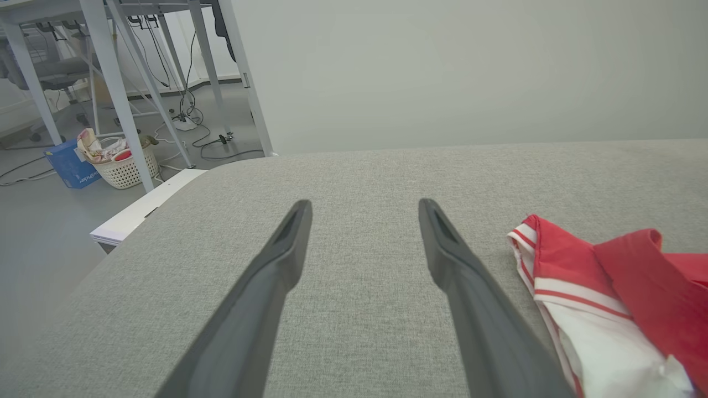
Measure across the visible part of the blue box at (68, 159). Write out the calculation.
True span ~ 21.7 cm
Edges: (59, 145), (86, 185)
Apparent span = sqrt((86 - 59)**2 + (185 - 145)**2) = 48 px
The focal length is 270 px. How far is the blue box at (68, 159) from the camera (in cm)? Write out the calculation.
Distance = focal length * true span / apparent span = 270 * 21.7 / 48 = 122.1 cm
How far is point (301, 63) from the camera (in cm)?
61.7
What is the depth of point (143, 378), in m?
0.19
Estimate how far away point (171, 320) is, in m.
0.22
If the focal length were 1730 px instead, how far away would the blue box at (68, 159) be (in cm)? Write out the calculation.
Distance = focal length * true span / apparent span = 1730 * 21.7 / 48 = 782.1 cm
